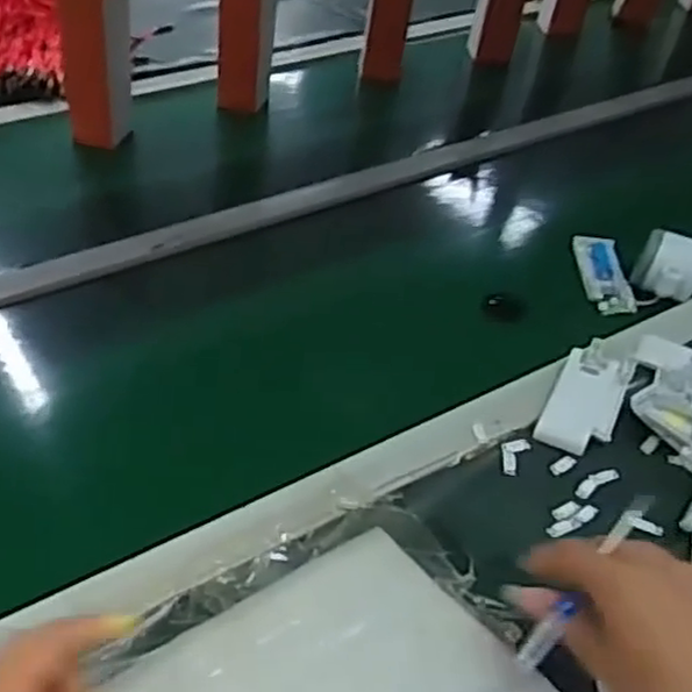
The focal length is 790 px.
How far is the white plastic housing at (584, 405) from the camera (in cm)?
65.2
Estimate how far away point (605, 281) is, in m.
0.780
